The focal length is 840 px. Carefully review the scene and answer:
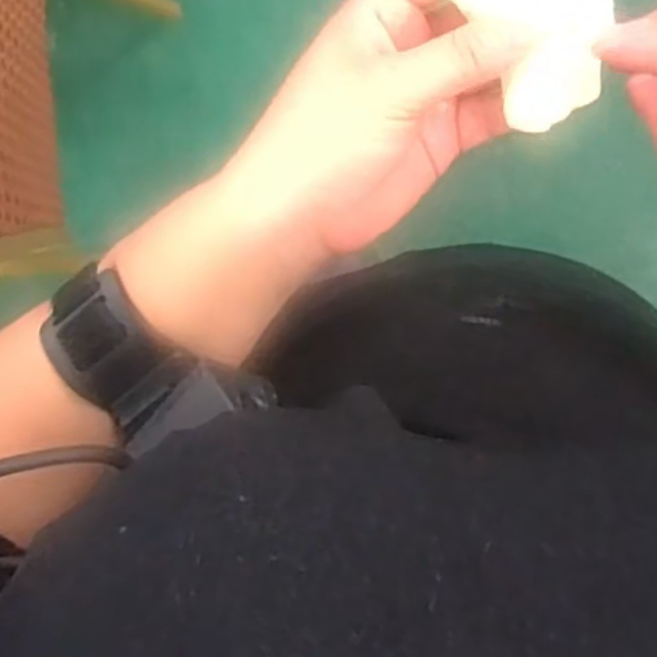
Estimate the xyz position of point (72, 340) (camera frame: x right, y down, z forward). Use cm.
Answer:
(-8.9, 0.2, 31.1)

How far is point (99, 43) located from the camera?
1357 millimetres

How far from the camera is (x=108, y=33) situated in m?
1.356

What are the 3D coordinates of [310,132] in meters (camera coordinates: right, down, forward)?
(-0.006, -0.068, 0.282)

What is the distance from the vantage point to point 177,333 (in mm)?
311

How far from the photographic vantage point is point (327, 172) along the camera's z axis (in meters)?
0.284

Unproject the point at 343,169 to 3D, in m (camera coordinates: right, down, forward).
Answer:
(0.005, -0.056, 0.285)

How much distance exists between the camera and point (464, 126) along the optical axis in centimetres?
32.1

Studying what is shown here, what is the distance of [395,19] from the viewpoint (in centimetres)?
29.5

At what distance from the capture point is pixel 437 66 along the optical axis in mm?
269

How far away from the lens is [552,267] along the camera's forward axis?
47.2cm

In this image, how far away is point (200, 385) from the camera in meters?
0.303
